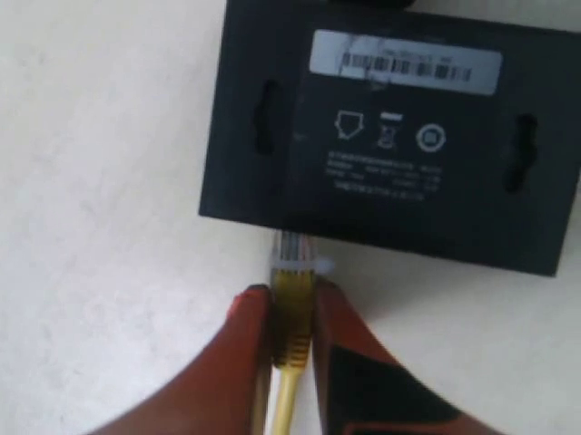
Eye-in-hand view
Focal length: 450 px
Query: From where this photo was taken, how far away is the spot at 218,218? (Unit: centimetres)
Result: Depth: 10.9 centimetres.
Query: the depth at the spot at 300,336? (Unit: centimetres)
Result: That's 11.3 centimetres.
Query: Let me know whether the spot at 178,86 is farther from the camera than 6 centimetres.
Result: yep
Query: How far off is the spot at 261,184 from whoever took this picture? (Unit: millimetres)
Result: Maybe 106 millimetres.
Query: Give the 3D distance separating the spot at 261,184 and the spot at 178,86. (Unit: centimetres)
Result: About 4.5 centimetres, straight-line.
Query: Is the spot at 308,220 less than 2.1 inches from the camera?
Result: nope
